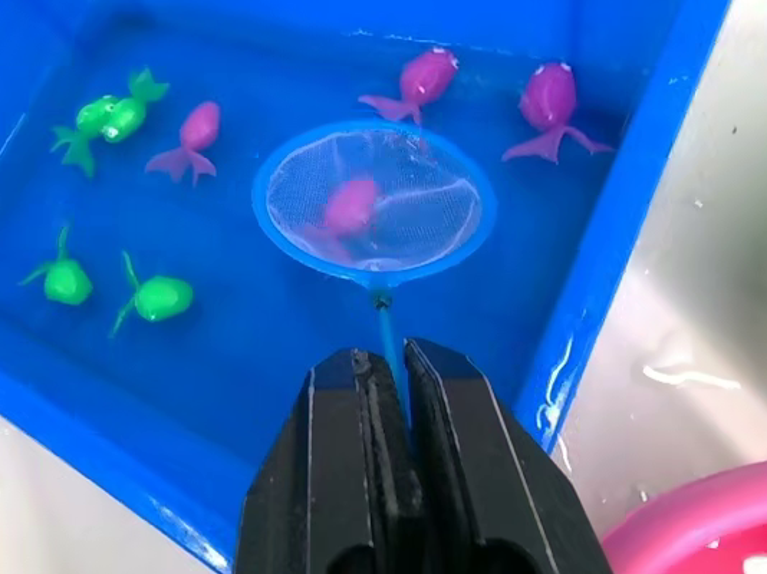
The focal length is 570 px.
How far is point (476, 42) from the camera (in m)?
0.218
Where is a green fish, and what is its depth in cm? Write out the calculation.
Location: (68, 286)
Edges: (52, 262), (91, 292)
Span in the image = sqrt((91 - 52)**2 + (292 - 262)**2) = 49 px
Actual span ~ 2.1 cm
Distance from the camera = focal length * actual span / span in the image = 570 * 2.1 / 49 = 24.4 cm
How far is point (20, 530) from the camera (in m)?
0.234
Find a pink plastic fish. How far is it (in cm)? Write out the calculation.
Location: (549, 96)
Edges: (538, 68), (558, 156)
Span in the image = sqrt((558 - 538)**2 + (156 - 68)**2) = 90 px
Actual span ~ 3.2 cm
Distance from the camera = focal length * actual span / span in the image = 570 * 3.2 / 90 = 20.3 cm
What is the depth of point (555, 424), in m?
0.120
